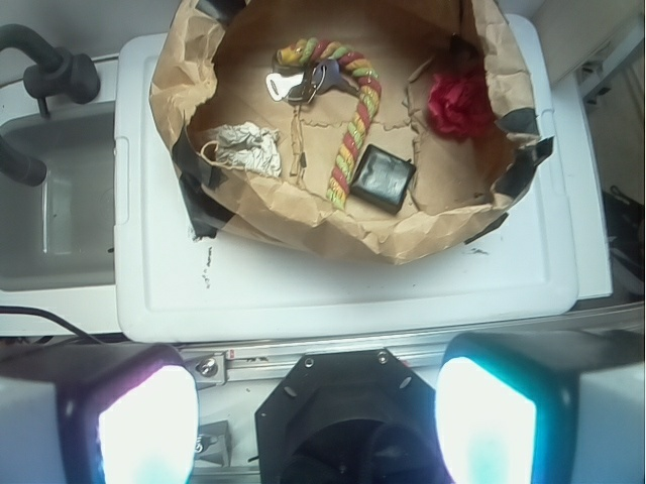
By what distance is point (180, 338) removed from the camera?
0.286m

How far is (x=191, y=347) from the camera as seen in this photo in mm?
286

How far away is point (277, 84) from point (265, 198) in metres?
0.174

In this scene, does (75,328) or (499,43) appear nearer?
(499,43)

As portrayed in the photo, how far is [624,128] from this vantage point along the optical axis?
298 millimetres

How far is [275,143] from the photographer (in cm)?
29.0

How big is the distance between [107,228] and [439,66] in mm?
344

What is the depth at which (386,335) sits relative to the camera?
0.925 feet

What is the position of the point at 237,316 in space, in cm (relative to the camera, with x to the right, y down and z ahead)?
(-6.0, 6.0, 28.6)

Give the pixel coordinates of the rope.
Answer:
(347, 152)

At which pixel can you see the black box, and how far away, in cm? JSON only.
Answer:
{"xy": [383, 177], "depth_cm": 27.8}

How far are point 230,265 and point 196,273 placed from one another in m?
0.031

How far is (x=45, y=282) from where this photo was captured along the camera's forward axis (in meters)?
0.304

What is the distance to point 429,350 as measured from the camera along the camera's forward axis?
280 mm

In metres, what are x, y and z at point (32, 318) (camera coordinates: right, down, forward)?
(-0.260, 0.068, 0.296)

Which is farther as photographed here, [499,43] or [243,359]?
[243,359]

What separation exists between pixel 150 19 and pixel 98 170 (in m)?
0.156

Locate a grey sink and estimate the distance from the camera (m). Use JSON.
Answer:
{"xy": [49, 202], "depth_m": 0.312}

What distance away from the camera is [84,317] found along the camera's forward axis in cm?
29.7
